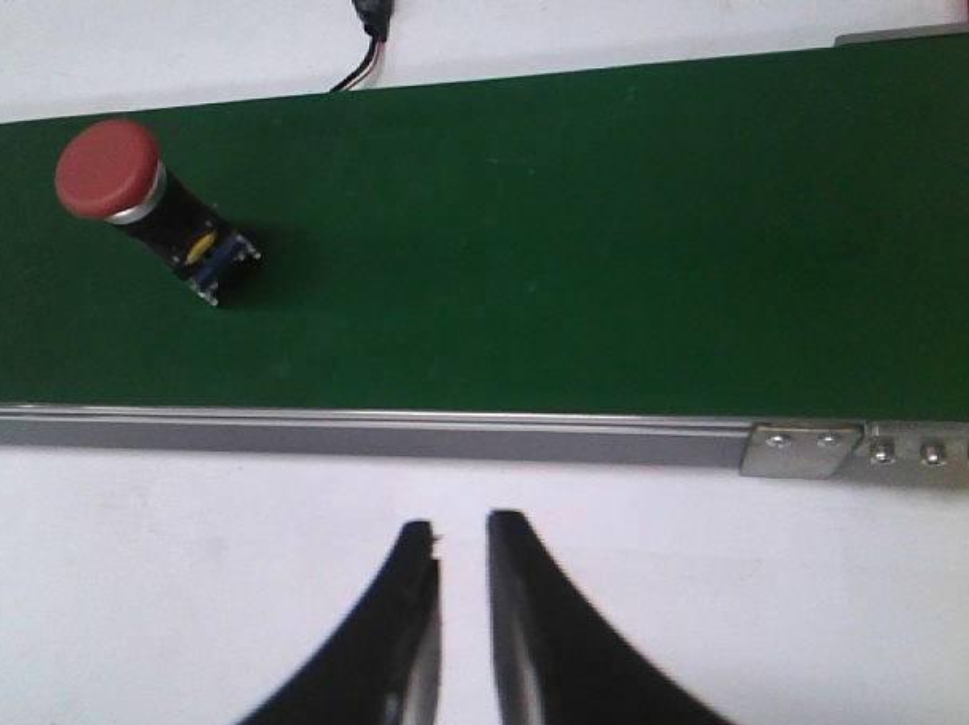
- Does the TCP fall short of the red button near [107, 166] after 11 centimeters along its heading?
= yes
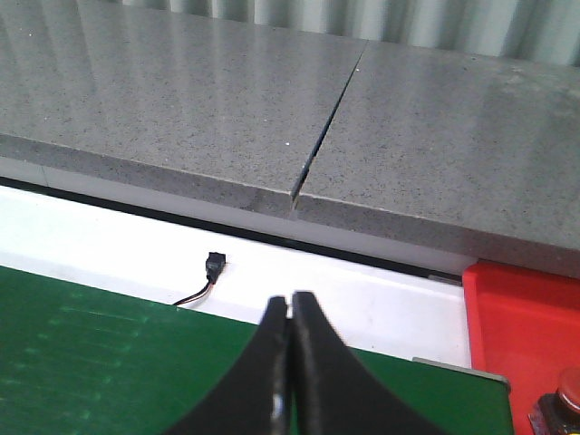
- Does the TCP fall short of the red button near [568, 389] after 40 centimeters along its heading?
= no
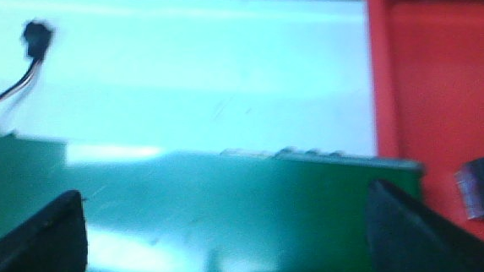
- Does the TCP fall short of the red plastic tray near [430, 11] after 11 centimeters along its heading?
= yes
